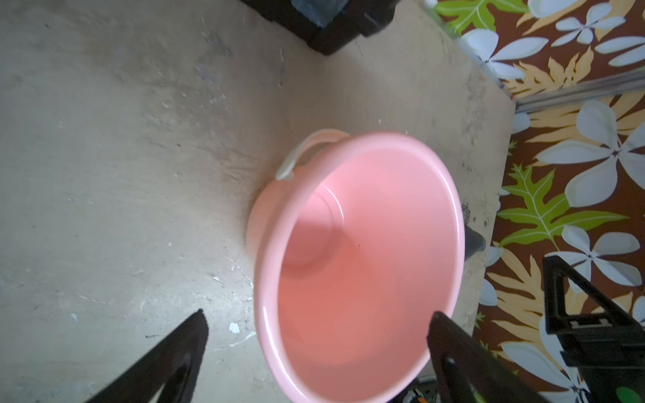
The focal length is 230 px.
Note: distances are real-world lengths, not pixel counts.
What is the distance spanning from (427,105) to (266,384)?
1.809 feet

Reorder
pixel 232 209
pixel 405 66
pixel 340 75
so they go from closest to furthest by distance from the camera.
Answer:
pixel 232 209 → pixel 340 75 → pixel 405 66

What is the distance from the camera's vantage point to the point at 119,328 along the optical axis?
0.250 m

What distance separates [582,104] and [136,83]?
965 mm

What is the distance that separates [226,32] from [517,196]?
825mm

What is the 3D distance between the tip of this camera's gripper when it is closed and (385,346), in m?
0.184

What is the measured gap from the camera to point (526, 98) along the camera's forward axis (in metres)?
0.674

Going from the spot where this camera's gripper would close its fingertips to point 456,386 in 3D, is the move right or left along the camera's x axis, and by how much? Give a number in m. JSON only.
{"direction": "right", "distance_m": 0.043}

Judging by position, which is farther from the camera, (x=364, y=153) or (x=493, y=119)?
(x=493, y=119)

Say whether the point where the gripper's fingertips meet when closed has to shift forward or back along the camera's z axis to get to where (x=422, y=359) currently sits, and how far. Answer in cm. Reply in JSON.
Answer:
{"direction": "back", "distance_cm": 2.5}

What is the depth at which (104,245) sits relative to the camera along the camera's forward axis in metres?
0.239

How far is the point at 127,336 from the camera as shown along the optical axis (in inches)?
9.99

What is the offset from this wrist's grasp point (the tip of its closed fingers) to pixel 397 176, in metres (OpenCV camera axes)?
(0.081, -0.072, 0.142)

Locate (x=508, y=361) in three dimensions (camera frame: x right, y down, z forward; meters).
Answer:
(0.504, 0.409, 0.602)

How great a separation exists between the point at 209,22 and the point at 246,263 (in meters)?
0.287

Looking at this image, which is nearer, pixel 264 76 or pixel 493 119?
pixel 264 76

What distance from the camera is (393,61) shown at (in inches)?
16.32

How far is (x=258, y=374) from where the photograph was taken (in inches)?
13.06

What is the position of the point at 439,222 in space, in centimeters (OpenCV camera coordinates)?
(12.6, 2.4, 23.8)

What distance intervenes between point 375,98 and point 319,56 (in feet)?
0.393

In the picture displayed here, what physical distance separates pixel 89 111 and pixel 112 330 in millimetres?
218

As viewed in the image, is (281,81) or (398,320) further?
(281,81)

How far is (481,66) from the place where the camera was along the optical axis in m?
0.572

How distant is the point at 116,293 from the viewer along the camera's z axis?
0.808ft

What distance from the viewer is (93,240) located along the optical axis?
23.4 centimetres

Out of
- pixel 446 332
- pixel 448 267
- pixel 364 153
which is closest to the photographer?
pixel 446 332

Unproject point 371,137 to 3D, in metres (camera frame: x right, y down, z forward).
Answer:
(0.038, -0.043, 0.169)
